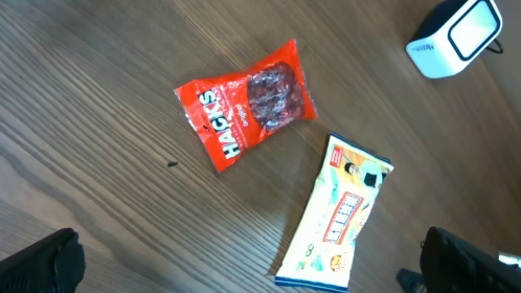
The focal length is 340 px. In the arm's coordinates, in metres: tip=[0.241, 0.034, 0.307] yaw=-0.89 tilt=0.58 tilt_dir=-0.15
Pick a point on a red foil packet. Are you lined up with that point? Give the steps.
Red foil packet: at (242, 105)
Going straight down, the gripper lands at: (127, 134)
Error right in the picture: about 0.127 m
Error up in the picture: about 0.035 m
Picture right, in the arm's axes = (cos(yaw), sin(yaw)) = (cos(-0.89), sin(-0.89)) = (0.629, -0.777)
Picture up, in the arm's axes = (-sin(yaw), cos(yaw)) = (0.777, 0.629)
Move = error right * picture right + error up * picture up = 0.127 * (0.629, -0.777) + 0.035 * (0.777, 0.629) = (0.107, -0.077) m
New position = tip + move = (0.241, 0.034) + (0.107, -0.077) = (0.348, -0.043) m
Distance to move = sqrt(0.107^2 + (-0.077)^2) = 0.132 m
Lined up (within 0.02 m)? 0.132 >= 0.02, so no
